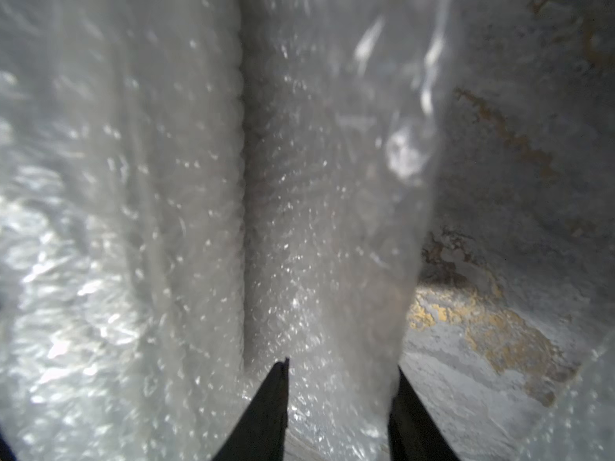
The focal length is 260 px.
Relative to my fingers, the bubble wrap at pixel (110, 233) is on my left.
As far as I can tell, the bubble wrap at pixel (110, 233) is 0.061 metres from the camera.
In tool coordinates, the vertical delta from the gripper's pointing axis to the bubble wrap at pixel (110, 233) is 0.060 metres up.
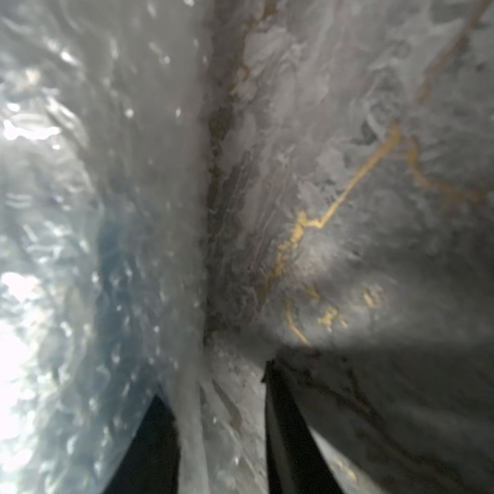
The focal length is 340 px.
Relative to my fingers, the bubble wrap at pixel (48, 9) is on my left.
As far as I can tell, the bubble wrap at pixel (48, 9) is 0.057 metres from the camera.
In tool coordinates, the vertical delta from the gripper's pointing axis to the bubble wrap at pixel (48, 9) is 0.090 metres up.
